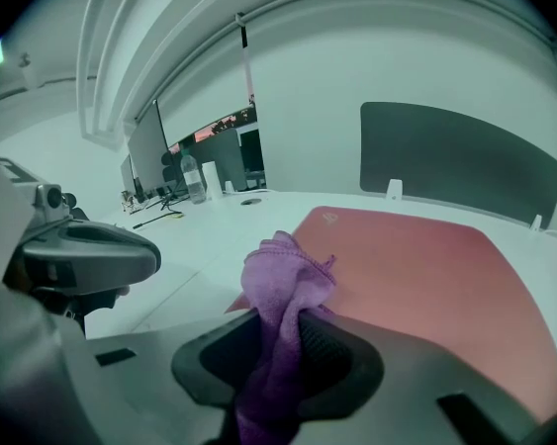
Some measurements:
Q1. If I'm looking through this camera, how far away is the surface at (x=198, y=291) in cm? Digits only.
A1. 15.9

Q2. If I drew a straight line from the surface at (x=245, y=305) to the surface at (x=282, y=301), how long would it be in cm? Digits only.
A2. 6.3

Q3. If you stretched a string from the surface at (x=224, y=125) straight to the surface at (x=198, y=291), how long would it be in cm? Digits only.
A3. 96.3

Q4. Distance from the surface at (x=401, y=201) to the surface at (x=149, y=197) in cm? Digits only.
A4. 156.2

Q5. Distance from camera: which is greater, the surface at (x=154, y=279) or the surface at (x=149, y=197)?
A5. surface at (x=149, y=197)

